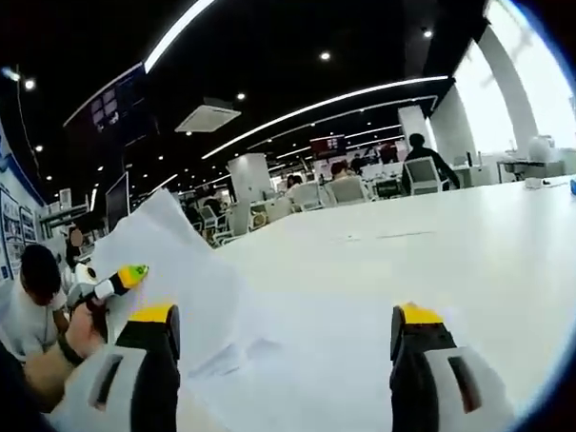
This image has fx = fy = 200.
(1) Depth to the surface at x=164, y=234, please.
Solution: 28cm
(2) which one closer to camera, the surface at x=212, y=152 or the surface at x=182, y=363?
Solution: the surface at x=182, y=363
(3) The surface at x=433, y=283 vs the surface at x=208, y=98, which is nearer the lens?
Solution: the surface at x=433, y=283
(4) For the surface at x=189, y=231 and the surface at x=453, y=218, whose distance to the camera is larger?
Solution: the surface at x=453, y=218
(5) Measure the surface at x=189, y=231 to the surface at x=212, y=152, straight line.
Solution: 518cm
(6) If I drew a straight line from the surface at x=453, y=218 to the surface at x=182, y=363, how long would it be?
Solution: 65cm
